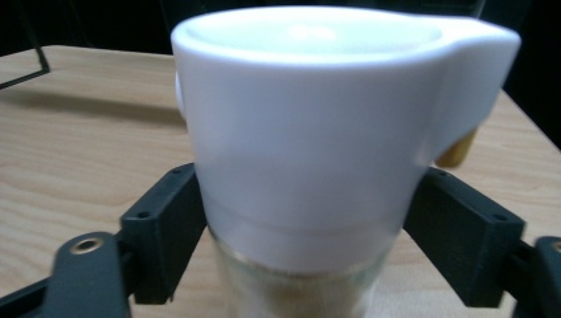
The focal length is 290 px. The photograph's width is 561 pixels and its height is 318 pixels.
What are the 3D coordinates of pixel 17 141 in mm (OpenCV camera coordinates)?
(-234, -16, 255)

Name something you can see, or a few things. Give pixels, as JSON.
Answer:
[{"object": "jar", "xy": [311, 199]}]

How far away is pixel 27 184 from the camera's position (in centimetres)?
20.5

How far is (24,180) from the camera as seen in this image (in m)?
0.209

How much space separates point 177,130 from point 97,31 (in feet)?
4.317

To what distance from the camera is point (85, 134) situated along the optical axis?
26.6 centimetres

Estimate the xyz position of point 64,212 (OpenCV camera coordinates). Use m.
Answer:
(-0.139, 0.035, 0.184)

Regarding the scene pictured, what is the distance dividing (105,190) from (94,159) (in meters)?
0.046

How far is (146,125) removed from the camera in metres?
0.280

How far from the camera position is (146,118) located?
11.46 inches

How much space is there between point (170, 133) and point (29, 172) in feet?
0.351

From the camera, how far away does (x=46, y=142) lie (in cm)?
25.4

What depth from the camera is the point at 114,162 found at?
229 millimetres

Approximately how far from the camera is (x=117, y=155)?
0.777ft
